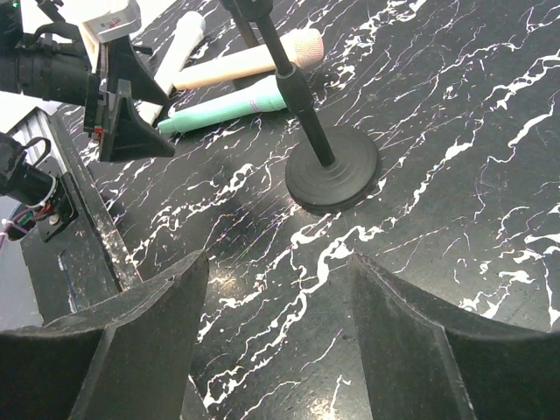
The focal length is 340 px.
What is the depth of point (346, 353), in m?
0.30
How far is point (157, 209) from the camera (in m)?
0.48
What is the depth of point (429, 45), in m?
0.42
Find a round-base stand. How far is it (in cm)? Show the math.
Pixel: (333, 188)
Opposite edges: (291, 193), (376, 147)
Size in the image = √((376 − 291)² + (193 − 147)²) = 97 px
Physical size ≈ 10.5 cm
Depth = focal length × physical size / size in the image = 340 × 10.5 / 97 = 36.8 cm
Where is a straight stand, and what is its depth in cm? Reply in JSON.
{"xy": [331, 168], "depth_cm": 37.4}
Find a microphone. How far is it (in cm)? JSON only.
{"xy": [304, 47], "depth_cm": 43.6}
